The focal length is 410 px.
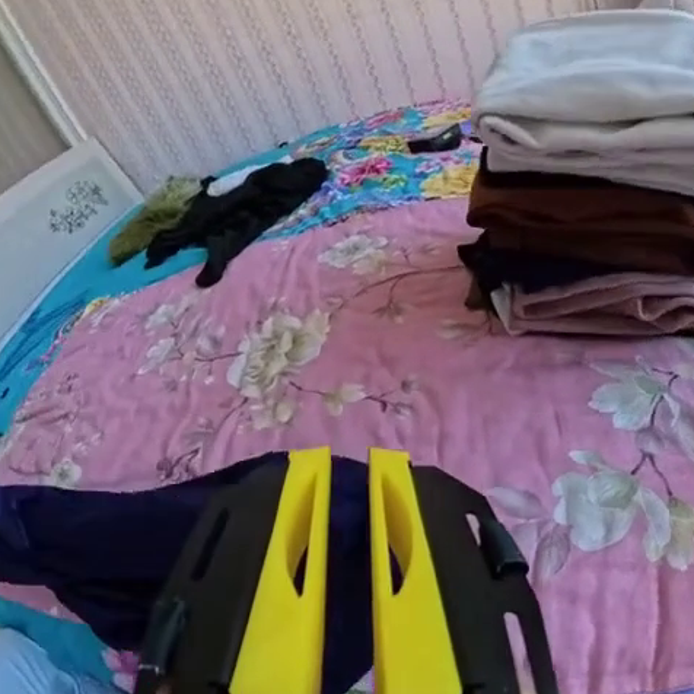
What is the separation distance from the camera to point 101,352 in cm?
80.2

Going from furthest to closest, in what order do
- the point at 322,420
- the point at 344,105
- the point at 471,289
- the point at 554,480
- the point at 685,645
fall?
the point at 344,105
the point at 471,289
the point at 322,420
the point at 554,480
the point at 685,645

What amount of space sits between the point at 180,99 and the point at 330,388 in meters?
1.837

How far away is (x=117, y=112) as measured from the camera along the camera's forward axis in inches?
66.50

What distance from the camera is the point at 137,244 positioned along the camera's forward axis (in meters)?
1.297

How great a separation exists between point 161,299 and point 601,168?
84.5 centimetres

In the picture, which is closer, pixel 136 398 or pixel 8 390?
pixel 136 398

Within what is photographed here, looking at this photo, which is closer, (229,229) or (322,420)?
(322,420)

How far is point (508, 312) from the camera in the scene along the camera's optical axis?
469mm

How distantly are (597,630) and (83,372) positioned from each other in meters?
0.940

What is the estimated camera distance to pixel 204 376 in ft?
2.000

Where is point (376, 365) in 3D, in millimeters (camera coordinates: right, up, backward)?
(35, -21, -492)

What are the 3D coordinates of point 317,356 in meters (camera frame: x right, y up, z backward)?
(-0.040, -0.012, -0.542)

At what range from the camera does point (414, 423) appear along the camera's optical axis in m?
0.402

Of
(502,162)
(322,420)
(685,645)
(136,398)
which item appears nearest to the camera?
(685,645)

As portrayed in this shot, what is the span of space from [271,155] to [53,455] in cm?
143.4

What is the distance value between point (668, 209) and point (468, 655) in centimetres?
42.2

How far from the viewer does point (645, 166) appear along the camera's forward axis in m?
0.298

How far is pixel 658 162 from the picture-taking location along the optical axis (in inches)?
11.04

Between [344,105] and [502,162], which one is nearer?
[502,162]

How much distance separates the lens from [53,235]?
4.779 feet

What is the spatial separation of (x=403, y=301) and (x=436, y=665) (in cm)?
53.7

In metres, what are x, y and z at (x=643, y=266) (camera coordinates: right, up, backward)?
(0.298, 0.099, -0.357)
